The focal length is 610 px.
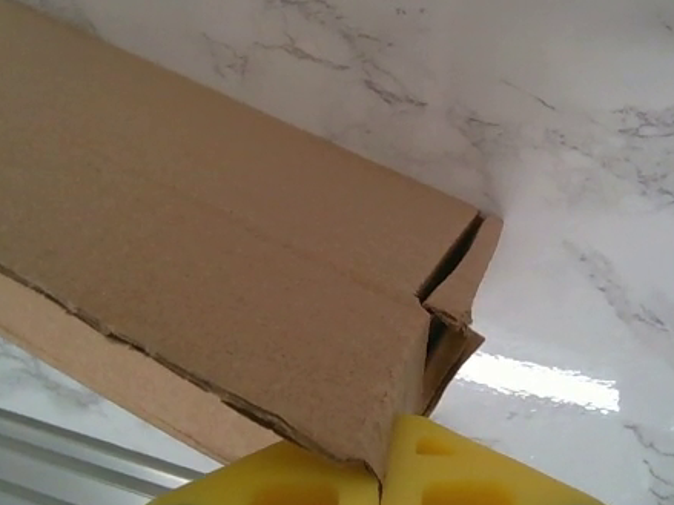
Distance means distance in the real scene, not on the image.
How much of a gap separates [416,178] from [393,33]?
65 mm

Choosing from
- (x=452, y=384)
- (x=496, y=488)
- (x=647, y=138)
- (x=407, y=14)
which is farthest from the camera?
(x=452, y=384)

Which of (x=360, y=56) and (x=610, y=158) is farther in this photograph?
(x=360, y=56)

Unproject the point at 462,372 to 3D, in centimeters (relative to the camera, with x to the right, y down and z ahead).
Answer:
(5.8, 5.4, 27.7)

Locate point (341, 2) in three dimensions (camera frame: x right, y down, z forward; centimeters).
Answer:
(0.2, -11.1, 26.2)

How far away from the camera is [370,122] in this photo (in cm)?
26.8

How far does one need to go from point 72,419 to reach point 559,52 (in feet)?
1.053

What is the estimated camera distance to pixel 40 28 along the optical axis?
281mm

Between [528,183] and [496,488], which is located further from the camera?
[528,183]

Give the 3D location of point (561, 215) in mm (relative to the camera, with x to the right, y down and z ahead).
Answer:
(95, -16, 249)

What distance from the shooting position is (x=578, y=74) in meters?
0.236

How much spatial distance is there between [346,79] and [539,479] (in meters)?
0.224

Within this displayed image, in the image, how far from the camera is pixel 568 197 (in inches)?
9.71

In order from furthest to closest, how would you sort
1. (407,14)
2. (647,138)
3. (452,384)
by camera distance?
(452,384)
(407,14)
(647,138)

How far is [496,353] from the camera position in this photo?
0.270 meters

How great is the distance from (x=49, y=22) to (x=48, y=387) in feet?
0.657

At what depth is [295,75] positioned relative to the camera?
0.904 ft

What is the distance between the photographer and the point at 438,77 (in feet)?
0.835

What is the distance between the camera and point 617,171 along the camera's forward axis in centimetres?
23.8

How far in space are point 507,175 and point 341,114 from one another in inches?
3.11

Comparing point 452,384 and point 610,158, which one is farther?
point 452,384

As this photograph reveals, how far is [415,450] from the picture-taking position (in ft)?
0.262

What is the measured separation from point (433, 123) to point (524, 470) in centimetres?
20.5
